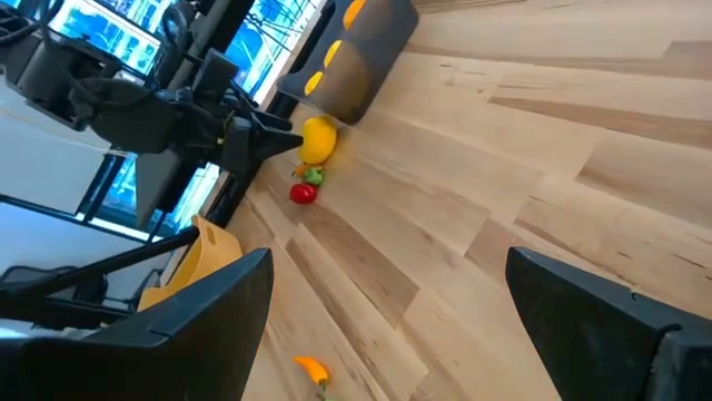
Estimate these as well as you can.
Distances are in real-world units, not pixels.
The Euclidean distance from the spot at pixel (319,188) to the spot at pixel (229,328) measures 42.5 cm.
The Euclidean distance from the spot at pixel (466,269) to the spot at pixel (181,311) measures 25.9 cm.
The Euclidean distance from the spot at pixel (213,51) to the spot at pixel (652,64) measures 40.0 cm.
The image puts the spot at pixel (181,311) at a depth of 6.7 cm.
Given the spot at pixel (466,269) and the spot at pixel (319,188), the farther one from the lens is the spot at pixel (319,188).
